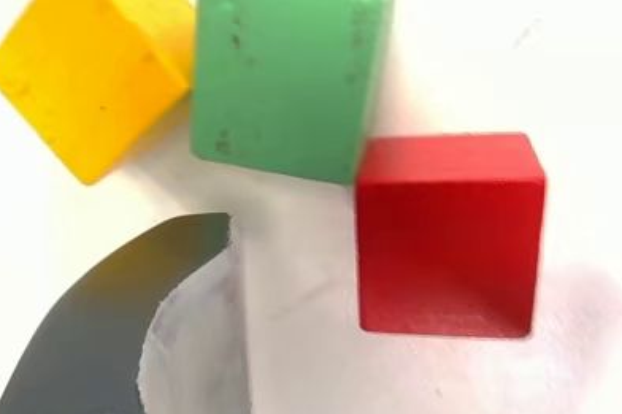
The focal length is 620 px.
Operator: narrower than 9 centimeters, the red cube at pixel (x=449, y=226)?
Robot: yes
